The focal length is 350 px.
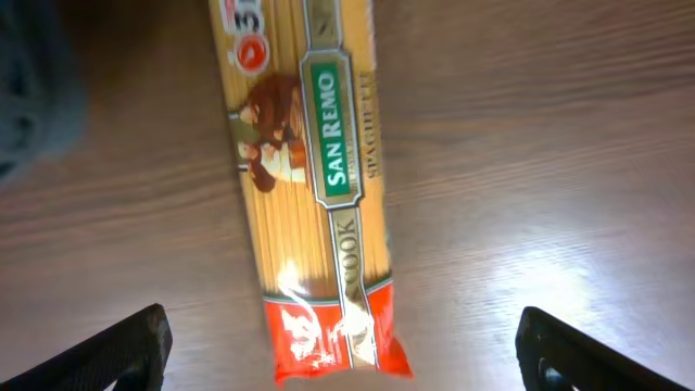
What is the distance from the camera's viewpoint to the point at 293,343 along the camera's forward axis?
0.203 m

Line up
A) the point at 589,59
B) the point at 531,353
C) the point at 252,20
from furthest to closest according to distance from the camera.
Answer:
the point at 589,59 > the point at 252,20 > the point at 531,353

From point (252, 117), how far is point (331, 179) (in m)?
0.052

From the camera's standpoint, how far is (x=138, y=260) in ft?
0.801

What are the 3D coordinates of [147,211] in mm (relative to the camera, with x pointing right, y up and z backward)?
(-133, -11, -236)

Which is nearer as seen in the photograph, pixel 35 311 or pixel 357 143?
pixel 357 143

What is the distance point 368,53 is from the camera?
0.184m

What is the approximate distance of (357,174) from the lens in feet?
0.608

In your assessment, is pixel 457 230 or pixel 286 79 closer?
pixel 286 79

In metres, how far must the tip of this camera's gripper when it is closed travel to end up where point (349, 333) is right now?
0.110

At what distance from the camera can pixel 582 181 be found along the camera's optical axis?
20.5cm

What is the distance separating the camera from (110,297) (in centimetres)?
25.3

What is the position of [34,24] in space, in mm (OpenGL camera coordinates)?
(-176, 97, -199)

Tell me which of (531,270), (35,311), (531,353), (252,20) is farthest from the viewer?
(35,311)

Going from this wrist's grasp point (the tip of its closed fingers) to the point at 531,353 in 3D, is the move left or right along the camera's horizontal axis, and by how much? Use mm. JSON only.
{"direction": "right", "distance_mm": 47}

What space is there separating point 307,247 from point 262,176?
0.147ft

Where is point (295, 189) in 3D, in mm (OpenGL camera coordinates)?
(-25, 3, -185)

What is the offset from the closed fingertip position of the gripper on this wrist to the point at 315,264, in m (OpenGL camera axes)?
(-0.016, -0.003, -0.097)

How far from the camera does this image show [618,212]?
207 mm

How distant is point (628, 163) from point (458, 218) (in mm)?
100

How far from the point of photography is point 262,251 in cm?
20.0

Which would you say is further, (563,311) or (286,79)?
(563,311)

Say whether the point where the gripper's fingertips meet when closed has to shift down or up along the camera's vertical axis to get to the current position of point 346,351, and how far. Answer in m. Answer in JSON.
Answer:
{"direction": "down", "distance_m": 0.053}

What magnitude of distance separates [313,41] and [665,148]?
204 millimetres

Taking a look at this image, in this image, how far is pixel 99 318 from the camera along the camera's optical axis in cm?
25.8

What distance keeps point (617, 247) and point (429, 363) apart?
0.455ft

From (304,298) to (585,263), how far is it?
0.173 m
